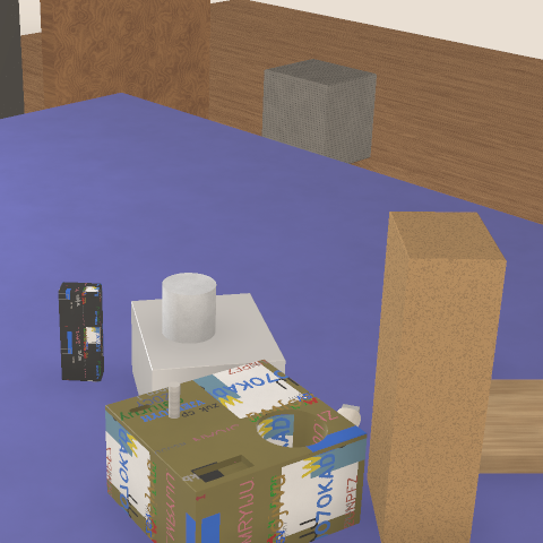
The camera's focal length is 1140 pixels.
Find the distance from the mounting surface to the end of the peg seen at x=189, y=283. 4.3 centimetres
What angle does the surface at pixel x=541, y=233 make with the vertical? 90 degrees
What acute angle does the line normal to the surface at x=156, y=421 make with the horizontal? 90 degrees
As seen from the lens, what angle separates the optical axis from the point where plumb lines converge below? 66 degrees
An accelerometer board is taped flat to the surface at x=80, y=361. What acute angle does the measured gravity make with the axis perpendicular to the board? 90 degrees
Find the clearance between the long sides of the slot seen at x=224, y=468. 1.5 centimetres
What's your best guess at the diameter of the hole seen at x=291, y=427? 4.9 centimetres
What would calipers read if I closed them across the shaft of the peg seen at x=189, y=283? 4.4 centimetres
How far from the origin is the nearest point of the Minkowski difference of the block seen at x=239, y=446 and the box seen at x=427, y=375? 1.2 centimetres
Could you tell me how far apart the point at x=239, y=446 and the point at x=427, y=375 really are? 13.4 centimetres
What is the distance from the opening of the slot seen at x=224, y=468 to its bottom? 0.5 centimetres
